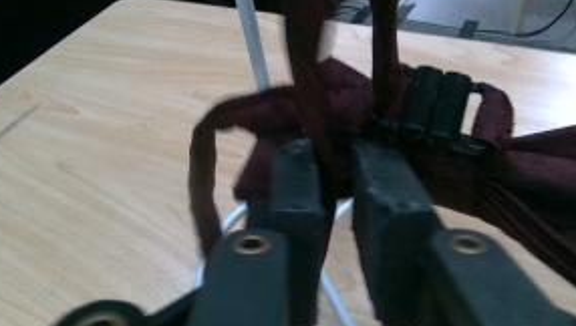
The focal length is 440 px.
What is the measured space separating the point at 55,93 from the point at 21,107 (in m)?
0.033

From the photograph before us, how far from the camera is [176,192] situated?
310 millimetres

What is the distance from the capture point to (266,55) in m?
0.402

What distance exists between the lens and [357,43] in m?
0.390

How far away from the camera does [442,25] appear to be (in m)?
1.539

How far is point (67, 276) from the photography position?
0.279 metres

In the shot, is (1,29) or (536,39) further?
(536,39)

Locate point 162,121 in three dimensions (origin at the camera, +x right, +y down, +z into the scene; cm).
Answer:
(-10.4, -3.4, 36.6)

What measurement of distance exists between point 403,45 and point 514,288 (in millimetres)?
344

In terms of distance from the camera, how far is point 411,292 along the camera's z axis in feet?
0.259

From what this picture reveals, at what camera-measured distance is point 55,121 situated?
0.394 m

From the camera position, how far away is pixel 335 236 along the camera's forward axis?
0.862ft

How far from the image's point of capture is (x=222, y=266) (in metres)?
0.066

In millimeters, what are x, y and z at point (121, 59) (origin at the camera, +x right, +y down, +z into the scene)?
(-169, -106, 447)

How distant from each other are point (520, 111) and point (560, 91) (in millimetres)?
37

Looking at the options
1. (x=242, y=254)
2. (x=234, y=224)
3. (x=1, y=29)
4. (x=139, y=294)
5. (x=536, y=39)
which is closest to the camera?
(x=242, y=254)

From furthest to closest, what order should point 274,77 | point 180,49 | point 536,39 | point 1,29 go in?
1. point 536,39
2. point 1,29
3. point 180,49
4. point 274,77

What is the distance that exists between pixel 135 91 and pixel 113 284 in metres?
0.197

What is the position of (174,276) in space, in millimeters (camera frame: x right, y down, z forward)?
(-68, 68, 264)

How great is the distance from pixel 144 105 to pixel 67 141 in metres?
0.069

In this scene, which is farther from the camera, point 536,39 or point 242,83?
point 536,39

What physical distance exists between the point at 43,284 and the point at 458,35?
1508 millimetres
